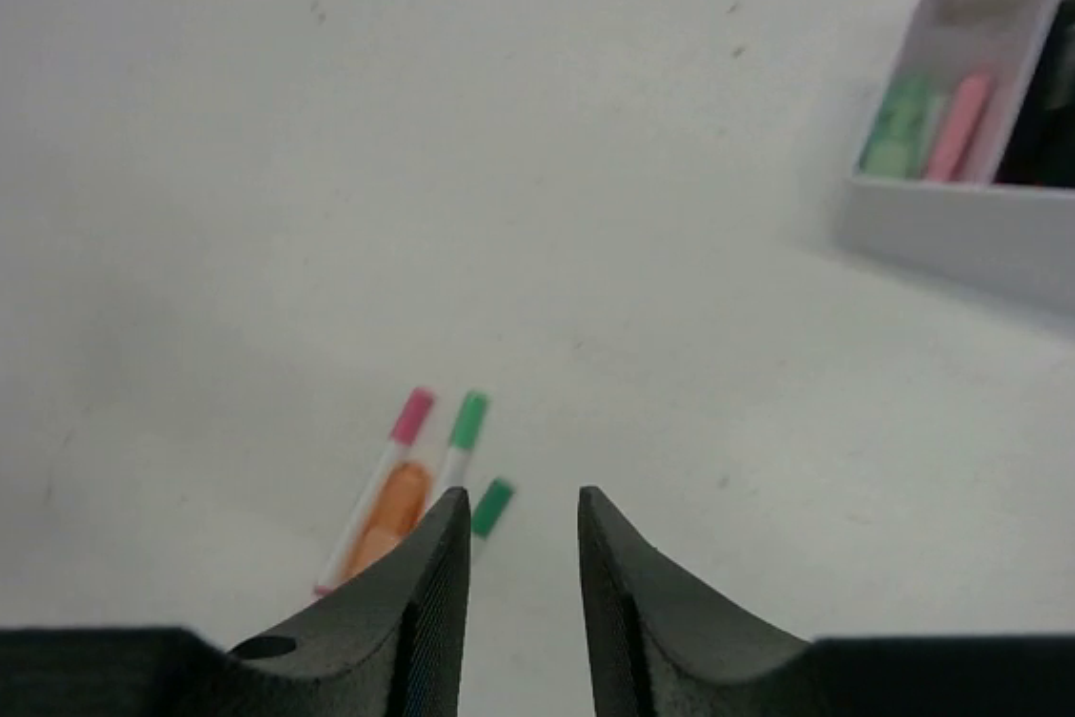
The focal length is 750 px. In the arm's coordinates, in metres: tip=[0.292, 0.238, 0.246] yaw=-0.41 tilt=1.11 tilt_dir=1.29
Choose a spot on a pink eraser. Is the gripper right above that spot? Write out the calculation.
Pink eraser: at (959, 121)
Going straight down, the gripper lands at: (646, 532)
Offset right in the picture ≈ 0.139 m
Offset up in the picture ≈ 0.160 m
Picture right, in the arm's axes = (cos(yaw), sin(yaw)) = (cos(-0.41), sin(-0.41)) = (0.917, -0.399)
Picture up, in the arm's axes = (-sin(yaw), cos(yaw)) = (0.399, 0.917)
Move = offset right × picture right + offset up × picture up = 0.139 × (0.917, -0.399) + 0.160 × (0.399, 0.917) = (0.191, 0.091) m
Target = tip + move = (0.292, 0.238) + (0.191, 0.091) = (0.483, 0.329) m
Distance to move = √(0.191² + 0.091²) = 0.212 m
Lined up (within 0.02 m)? 0.212 ≥ 0.02, so no
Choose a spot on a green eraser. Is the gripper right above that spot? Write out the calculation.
Green eraser: at (898, 121)
Going straight down, the gripper lands at: (646, 532)
Offset right in the picture ≈ 0.119 m
Offset up in the picture ≈ 0.170 m
Picture right, in the arm's axes = (cos(yaw), sin(yaw)) = (cos(-0.41), sin(-0.41)) = (0.917, -0.399)
Picture up, in the arm's axes = (-sin(yaw), cos(yaw)) = (0.399, 0.917)
Move = offset right × picture right + offset up × picture up = 0.119 × (0.917, -0.399) + 0.170 × (0.399, 0.917) = (0.177, 0.108) m
Target = tip + move = (0.292, 0.238) + (0.177, 0.108) = (0.469, 0.346) m
Distance to move = √(0.177² + 0.108²) = 0.207 m
Lined up (within 0.02 m)? 0.207 ≥ 0.02, so no
